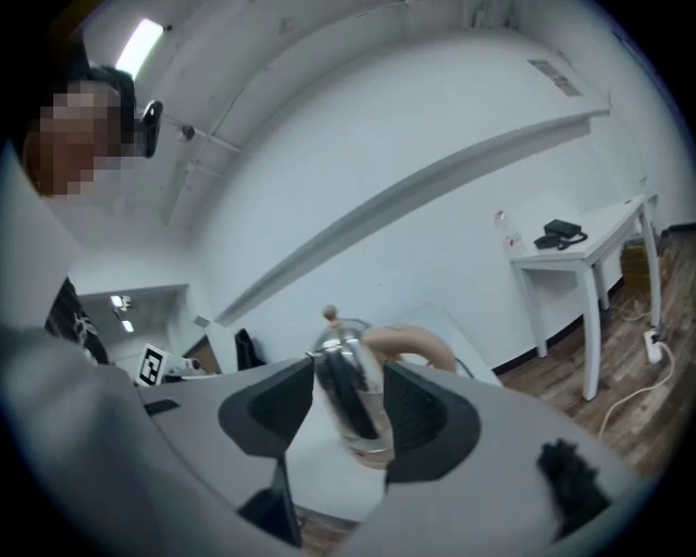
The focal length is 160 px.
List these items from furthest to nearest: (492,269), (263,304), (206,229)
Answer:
(206,229) > (263,304) > (492,269)

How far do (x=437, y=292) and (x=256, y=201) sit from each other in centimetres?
171.4

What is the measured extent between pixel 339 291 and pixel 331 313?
1008mm

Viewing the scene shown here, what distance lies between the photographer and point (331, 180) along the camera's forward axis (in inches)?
41.43

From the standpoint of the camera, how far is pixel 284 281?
56.79 inches

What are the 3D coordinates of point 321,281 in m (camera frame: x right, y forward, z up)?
(-0.223, 1.299, -0.030)

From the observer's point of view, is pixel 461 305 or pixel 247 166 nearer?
pixel 461 305

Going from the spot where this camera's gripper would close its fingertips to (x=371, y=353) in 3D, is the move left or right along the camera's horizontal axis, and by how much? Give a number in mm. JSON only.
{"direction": "right", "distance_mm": 33}

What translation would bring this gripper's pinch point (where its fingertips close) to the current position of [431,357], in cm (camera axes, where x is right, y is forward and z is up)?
(9.2, 4.3, -3.0)

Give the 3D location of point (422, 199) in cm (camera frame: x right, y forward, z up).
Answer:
(48.8, 98.0, 51.9)

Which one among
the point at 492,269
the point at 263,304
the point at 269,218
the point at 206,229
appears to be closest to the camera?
the point at 492,269

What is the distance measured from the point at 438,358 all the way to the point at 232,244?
78.69 inches

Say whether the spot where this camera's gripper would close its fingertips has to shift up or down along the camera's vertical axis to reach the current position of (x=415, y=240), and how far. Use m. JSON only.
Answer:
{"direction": "up", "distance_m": 0.293}

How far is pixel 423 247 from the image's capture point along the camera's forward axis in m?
1.003

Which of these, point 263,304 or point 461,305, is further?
point 263,304

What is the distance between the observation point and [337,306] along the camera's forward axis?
1258 mm

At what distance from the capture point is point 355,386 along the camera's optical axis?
0.169m

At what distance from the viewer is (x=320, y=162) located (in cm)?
107.7

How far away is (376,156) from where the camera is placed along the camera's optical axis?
3.024 feet

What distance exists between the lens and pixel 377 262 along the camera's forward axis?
1.121 meters

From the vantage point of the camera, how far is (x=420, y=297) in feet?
3.378

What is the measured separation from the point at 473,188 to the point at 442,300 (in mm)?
777

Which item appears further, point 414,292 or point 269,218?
point 269,218

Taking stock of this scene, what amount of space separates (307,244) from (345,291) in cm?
45.1

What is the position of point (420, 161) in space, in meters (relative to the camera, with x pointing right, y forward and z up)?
(0.430, 0.826, 0.702)

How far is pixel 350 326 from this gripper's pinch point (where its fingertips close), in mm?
113

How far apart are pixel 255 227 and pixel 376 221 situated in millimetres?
1109
